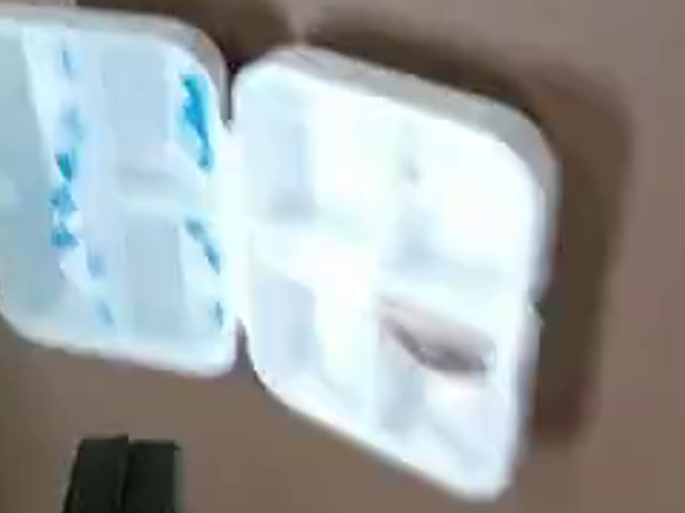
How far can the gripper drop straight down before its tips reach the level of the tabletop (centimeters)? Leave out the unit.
12.3
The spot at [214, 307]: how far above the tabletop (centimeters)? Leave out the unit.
2.0
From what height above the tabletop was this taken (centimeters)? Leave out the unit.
19.4
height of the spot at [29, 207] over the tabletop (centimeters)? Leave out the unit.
3.0
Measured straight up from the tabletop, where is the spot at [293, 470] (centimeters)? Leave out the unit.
0.0
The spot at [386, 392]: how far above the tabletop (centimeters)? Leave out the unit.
1.7
